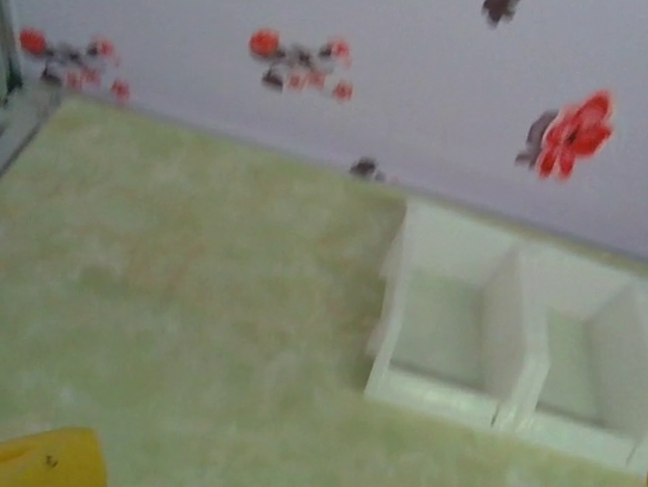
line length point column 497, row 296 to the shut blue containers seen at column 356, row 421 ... No shut blue containers in view.
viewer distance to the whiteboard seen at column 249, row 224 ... No whiteboard in this image.
